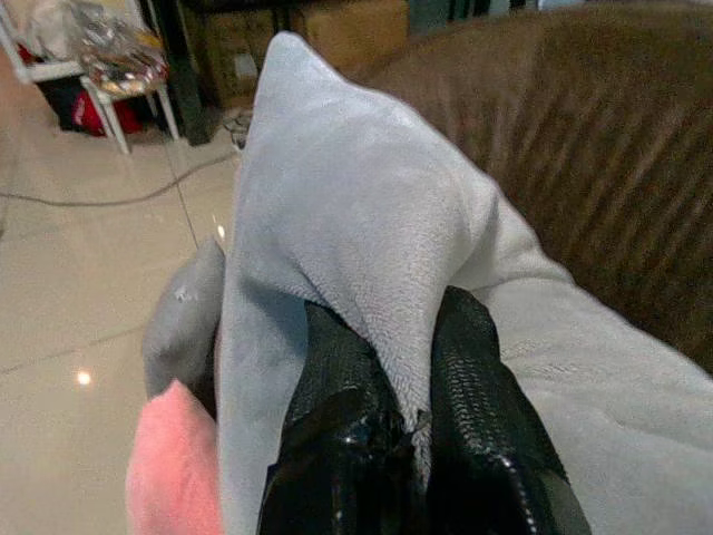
foreground pick, pixel (605, 183) vs pixel (323, 264): pixel (323, 264)
distance pixel (286, 145) to pixel (622, 159) (mm): 567
measured distance pixel (621, 273) to pixel (605, 183) (mm): 118
estimated 3D distance, pixel (323, 264) to pixel (524, 294) (mm): 76
nearest to cam (pixel (621, 273)|pixel (524, 294)): pixel (524, 294)
more distant: pixel (664, 320) or pixel (286, 145): pixel (664, 320)
